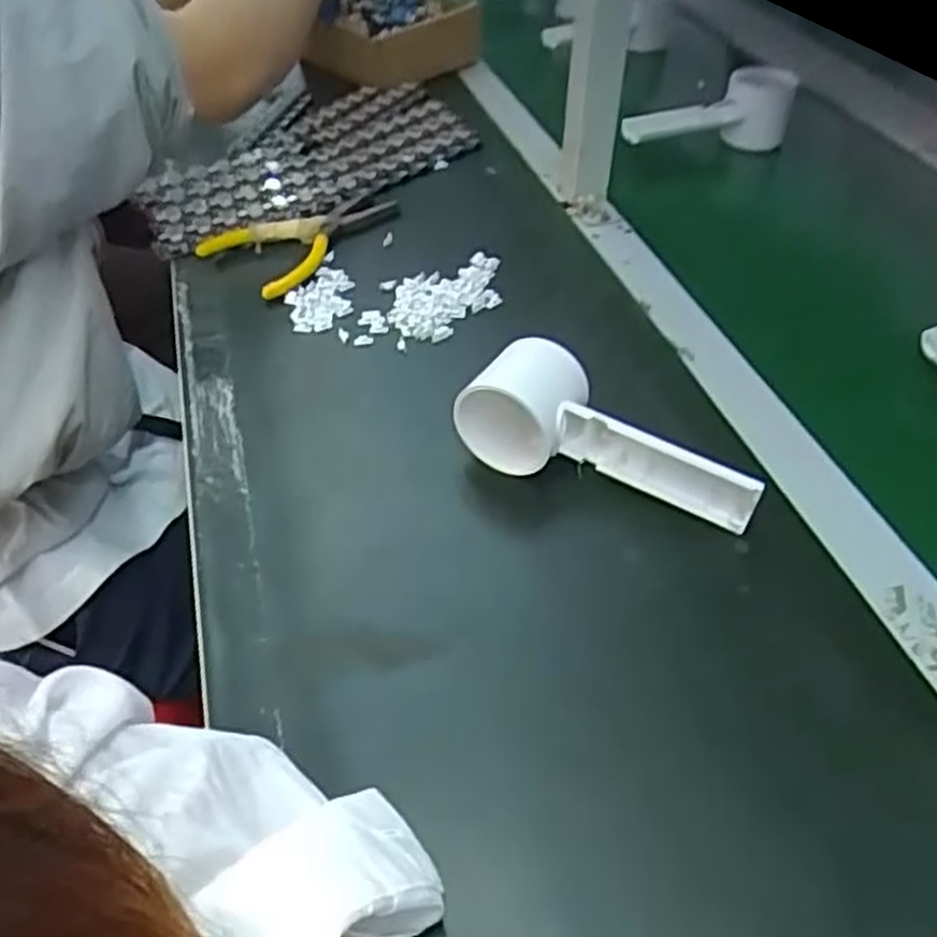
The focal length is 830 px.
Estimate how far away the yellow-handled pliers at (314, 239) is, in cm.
60.8
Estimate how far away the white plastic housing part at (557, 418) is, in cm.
43.7
